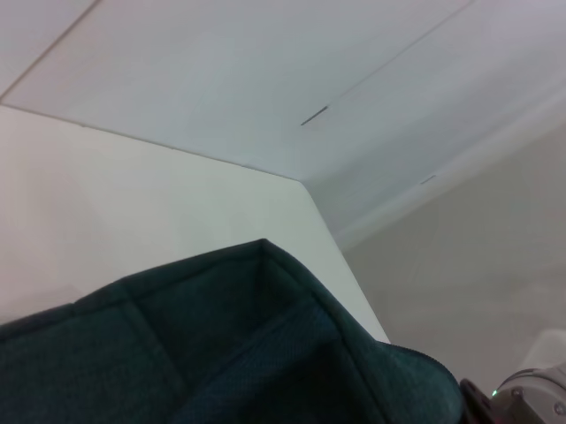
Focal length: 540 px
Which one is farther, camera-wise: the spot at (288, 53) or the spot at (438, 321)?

the spot at (438, 321)

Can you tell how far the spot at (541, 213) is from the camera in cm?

146.0 cm

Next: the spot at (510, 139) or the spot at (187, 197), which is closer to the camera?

the spot at (187, 197)

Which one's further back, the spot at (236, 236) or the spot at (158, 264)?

the spot at (236, 236)

